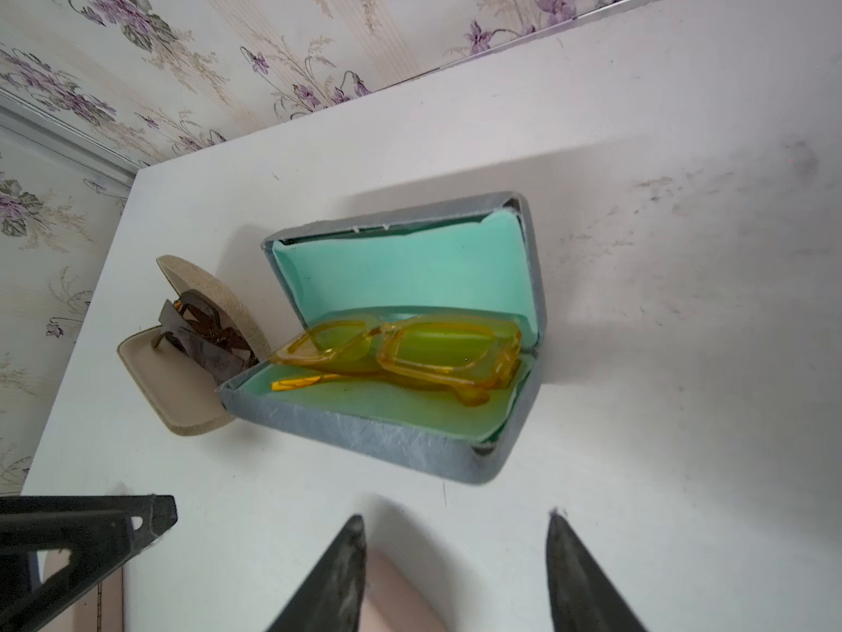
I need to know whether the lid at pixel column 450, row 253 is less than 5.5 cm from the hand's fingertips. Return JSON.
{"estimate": false}
